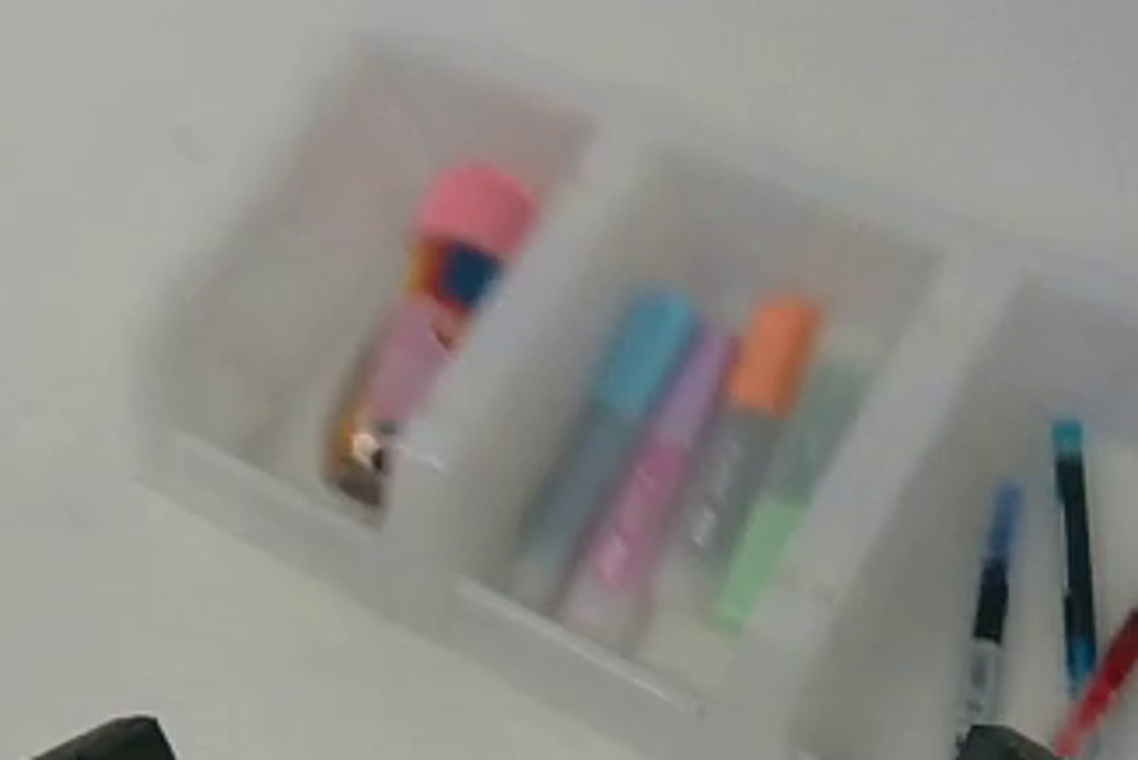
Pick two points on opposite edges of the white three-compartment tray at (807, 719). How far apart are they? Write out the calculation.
True size ≈ 18.0 cm
Opposite edges: (624, 737), (867, 193)
Size in pixels = sqrt((867 - 624)^2 + (737 - 193)^2) = 596 px
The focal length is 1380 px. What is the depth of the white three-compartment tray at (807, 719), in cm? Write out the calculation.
Distance from the camera = focal length * true size / size in pixels = 1380 * 18.0 / 596 = 41.7 cm
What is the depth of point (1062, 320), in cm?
40.3
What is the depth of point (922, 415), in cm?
38.3
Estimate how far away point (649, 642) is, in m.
0.45
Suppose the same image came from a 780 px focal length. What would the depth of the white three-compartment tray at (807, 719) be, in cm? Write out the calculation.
Distance from the camera = focal length * true size / size in pixels = 780 * 18.0 / 596 = 23.6 cm
